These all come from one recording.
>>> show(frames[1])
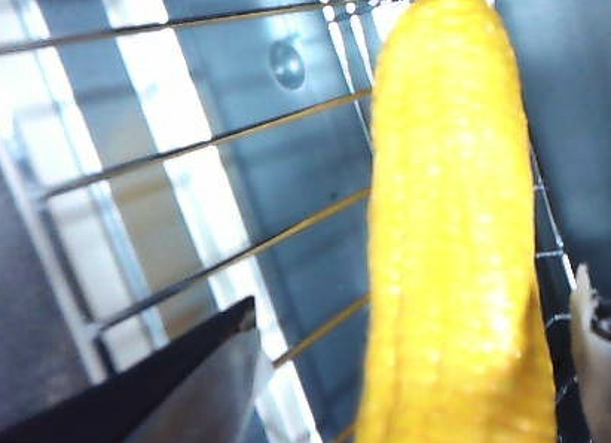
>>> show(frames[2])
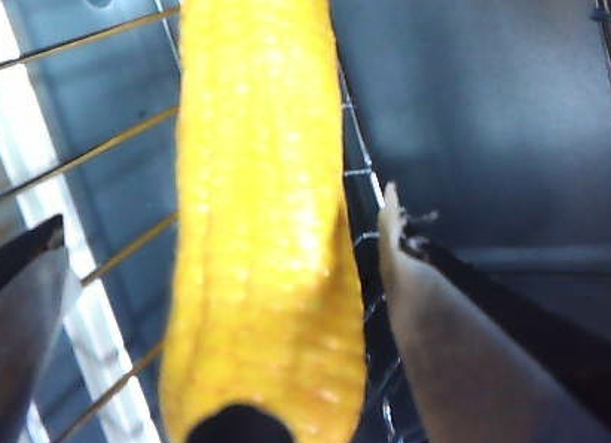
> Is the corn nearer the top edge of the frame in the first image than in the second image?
No.
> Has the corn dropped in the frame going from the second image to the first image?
Yes.
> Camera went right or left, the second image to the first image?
Left.
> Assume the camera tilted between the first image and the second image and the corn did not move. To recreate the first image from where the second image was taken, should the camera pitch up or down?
Up.
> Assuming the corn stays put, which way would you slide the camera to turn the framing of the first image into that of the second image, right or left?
Right.
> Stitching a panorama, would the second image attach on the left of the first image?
No.
